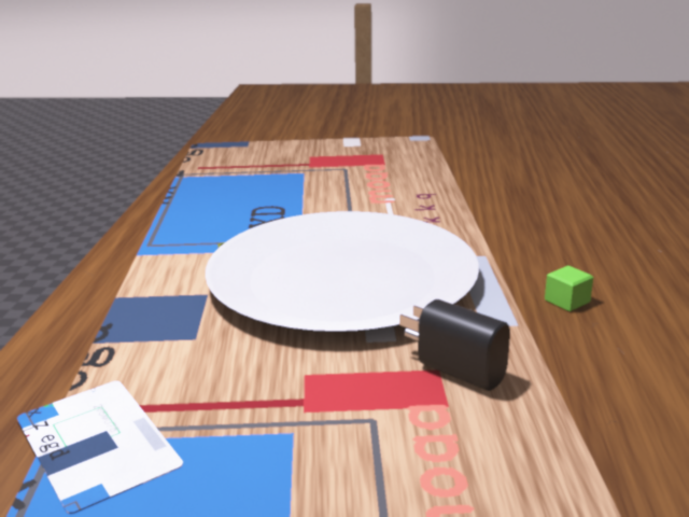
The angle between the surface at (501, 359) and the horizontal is 90°.
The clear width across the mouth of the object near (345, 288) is 17.9 cm.
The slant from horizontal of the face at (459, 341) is 87°.
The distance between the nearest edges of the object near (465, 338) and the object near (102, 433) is 13.8 cm.
